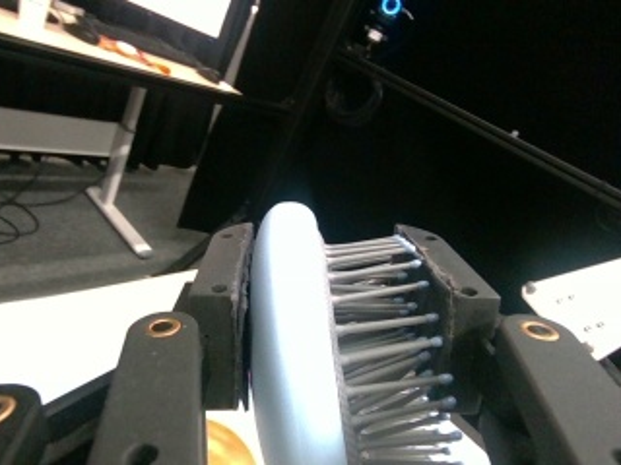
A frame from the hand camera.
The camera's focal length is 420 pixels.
> For this image, determine the depth of the surface at [437, 270]. Reply in plain English.
88 mm or so.
> Where along the depth axis is the surface at [472, 316], counting from the camera? Reply in plain English.
Looks like 79 mm.
> Measure the straight-line distance from the surface at [154, 39] to the surface at [585, 39]. Reply in plain English.
Approximately 1308 mm.
